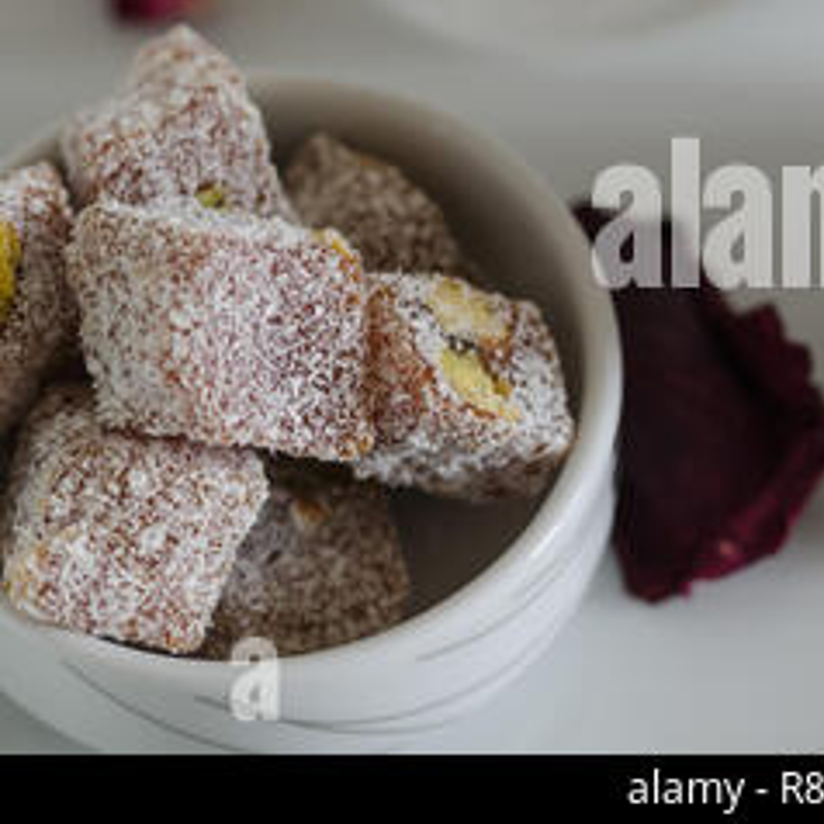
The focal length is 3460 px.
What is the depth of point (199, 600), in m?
0.291
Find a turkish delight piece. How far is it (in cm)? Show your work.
Pixel: (223, 327)
Opposite edges: (67, 254), (361, 392)
Size in pixels = √((361 − 67)² + (392 − 254)²) = 325 px
Physical size ≈ 2.7 cm
Distance = focal length × physical size / size in pixels = 3460 × 2.7 / 325 = 28.7 cm
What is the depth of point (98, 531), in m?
0.288
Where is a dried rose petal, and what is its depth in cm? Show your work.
Pixel: (711, 434)
Opposite edges: (666, 226), (714, 576)
Size in pixels = √((714 − 666)² + (576 − 226)²) = 353 px
Physical size ≈ 3.4 cm
Distance = focal length × physical size / size in pixels = 3460 × 3.4 / 353 = 33.3 cm
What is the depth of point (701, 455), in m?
0.328
